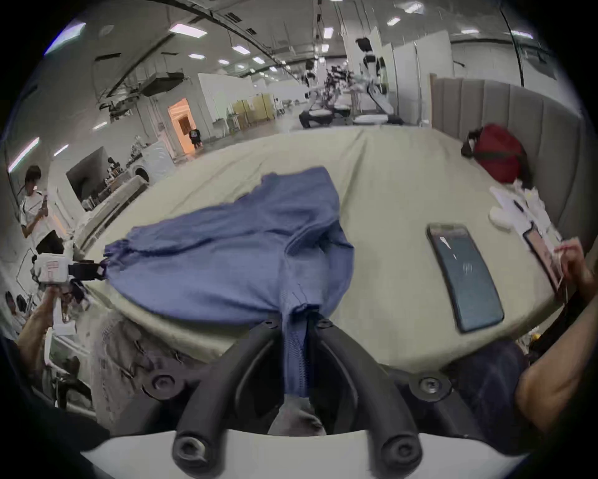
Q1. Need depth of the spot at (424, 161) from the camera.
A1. Approx. 399 millimeters

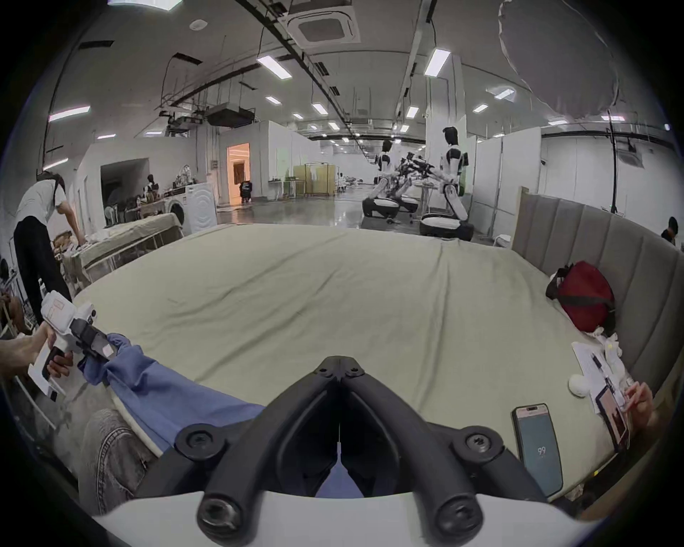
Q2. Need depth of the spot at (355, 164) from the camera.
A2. Approx. 7008 millimeters

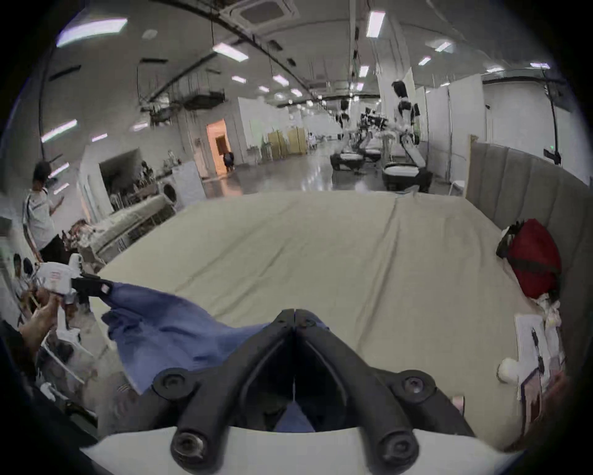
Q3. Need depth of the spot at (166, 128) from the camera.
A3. Approx. 5147 millimeters

